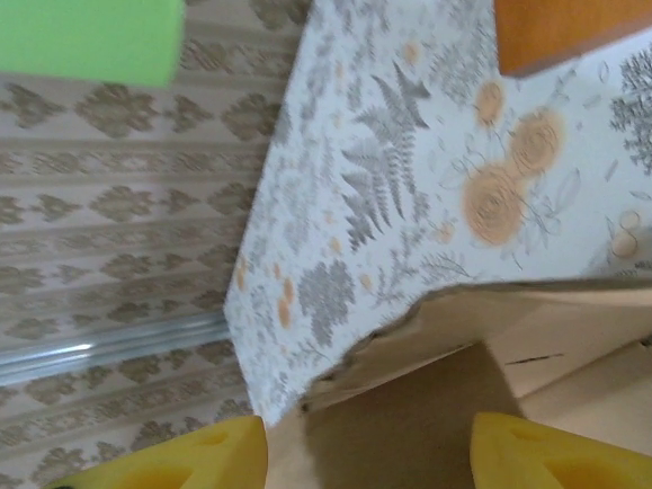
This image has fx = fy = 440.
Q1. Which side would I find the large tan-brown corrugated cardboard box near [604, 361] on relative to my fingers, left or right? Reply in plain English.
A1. Easy: right.

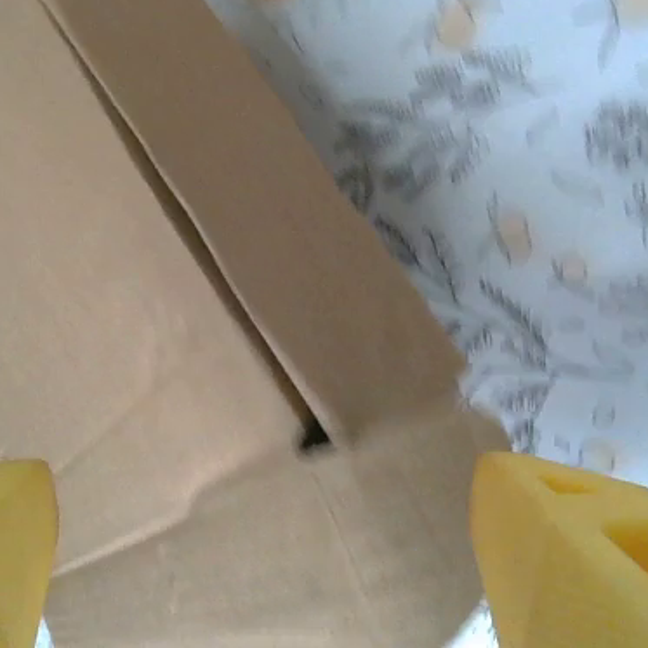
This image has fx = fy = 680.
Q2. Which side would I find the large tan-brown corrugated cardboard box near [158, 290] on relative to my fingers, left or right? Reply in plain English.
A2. Easy: left.

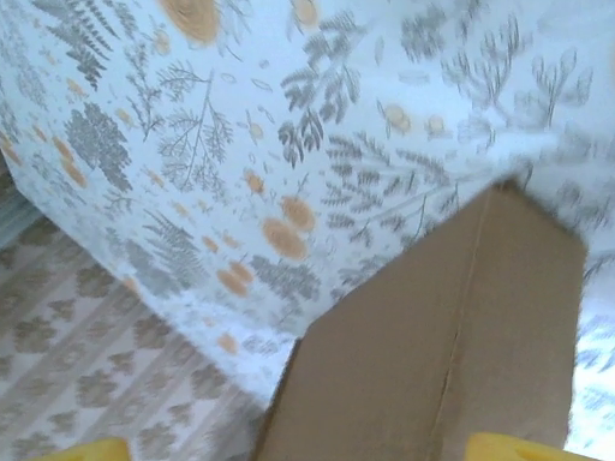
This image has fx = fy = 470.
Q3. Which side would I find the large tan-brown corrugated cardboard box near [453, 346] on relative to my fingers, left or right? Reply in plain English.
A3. Easy: right.

